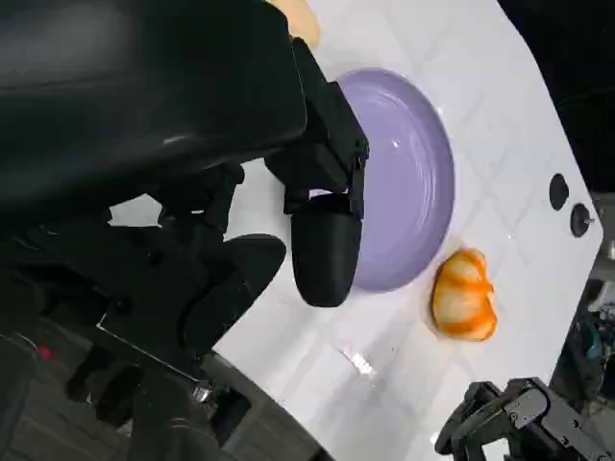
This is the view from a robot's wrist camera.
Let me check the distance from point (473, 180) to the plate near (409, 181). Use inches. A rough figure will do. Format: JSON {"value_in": 5}
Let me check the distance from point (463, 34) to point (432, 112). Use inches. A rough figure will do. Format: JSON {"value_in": 6}
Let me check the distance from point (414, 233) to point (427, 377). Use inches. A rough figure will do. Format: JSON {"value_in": 6}
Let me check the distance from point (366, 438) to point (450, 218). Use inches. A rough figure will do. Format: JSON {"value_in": 9}
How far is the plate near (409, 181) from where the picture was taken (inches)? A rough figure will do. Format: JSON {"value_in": 15}
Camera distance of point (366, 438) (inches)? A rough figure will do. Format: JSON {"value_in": 14}
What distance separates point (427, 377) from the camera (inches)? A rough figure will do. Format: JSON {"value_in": 16}
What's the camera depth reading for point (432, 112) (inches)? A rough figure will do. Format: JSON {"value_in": 15}
